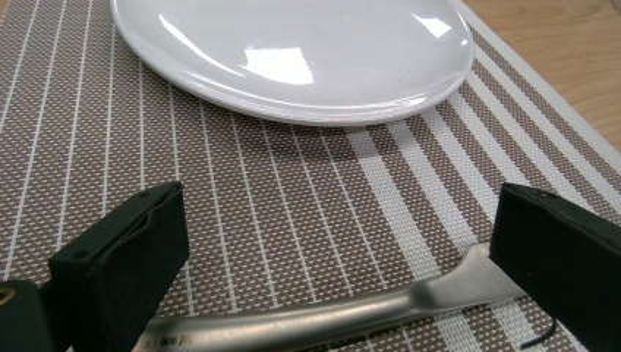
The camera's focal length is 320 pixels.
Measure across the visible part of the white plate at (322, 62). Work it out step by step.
Actual size ≈ 15.9 cm
Edges: (147, 63), (470, 63)
Size in pixels = 470 - 147 = 323 px
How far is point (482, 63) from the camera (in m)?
0.207
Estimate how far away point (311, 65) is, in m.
0.174
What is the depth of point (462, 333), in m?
0.106
